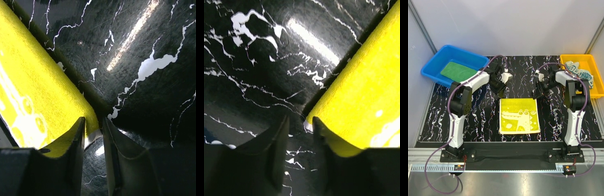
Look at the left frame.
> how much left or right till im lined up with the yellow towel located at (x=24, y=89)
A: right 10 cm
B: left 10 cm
B: left 10 cm
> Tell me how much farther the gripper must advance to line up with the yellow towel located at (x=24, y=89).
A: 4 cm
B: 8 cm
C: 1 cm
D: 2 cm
B: 8 cm
